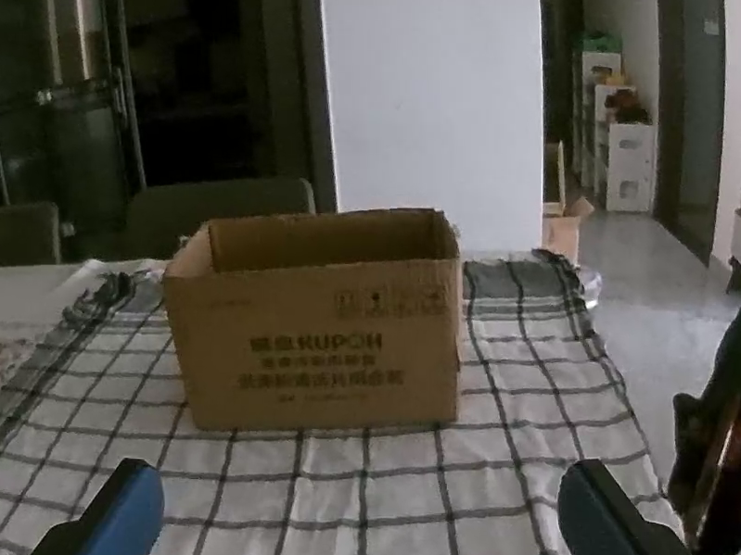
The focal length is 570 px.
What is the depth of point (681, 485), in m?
0.48
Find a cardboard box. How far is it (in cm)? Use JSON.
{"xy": [303, 322], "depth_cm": 43.2}
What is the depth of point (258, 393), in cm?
46.2
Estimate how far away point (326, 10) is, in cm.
140.2
